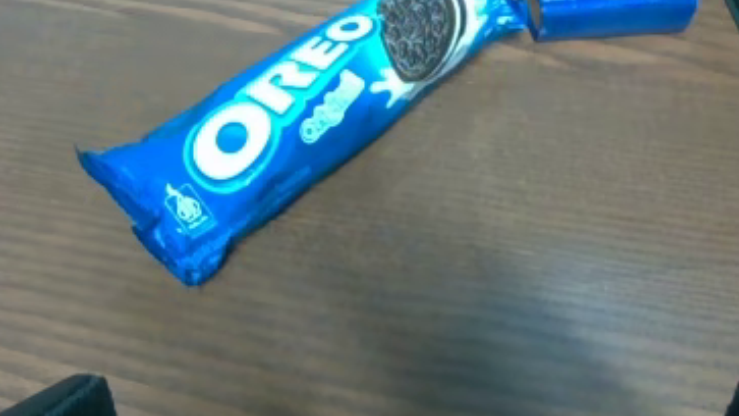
Operator: Please estimate how far the point at 279,109 lies from the point at 45,164. I need it in millimeters. Number only.
Robot: 103
Operator: Let me check the distance from the point at 670,100 to the point at 408,315. I need it in millimeters. Number only.
Robot: 156
Operator: Estimate the distance between the camera and the point at 391,231. I need it in millimeters. Number only.
Robot: 246
Operator: Report the depth value at the point at 408,315. I need it in millimeters. Number only.
Robot: 227
